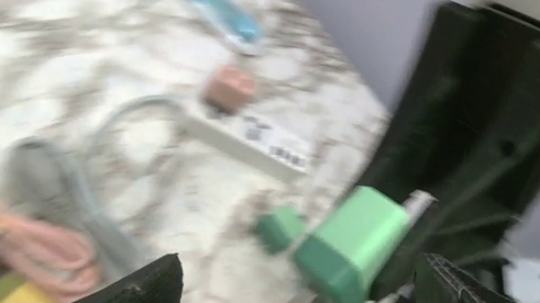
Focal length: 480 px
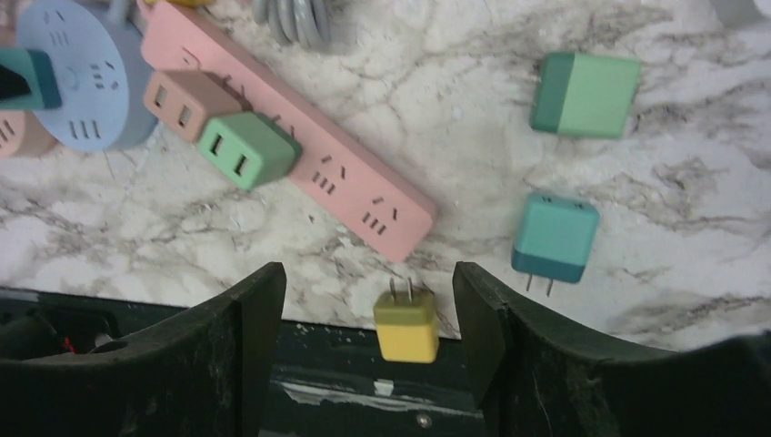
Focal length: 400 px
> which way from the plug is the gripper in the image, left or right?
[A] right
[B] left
B
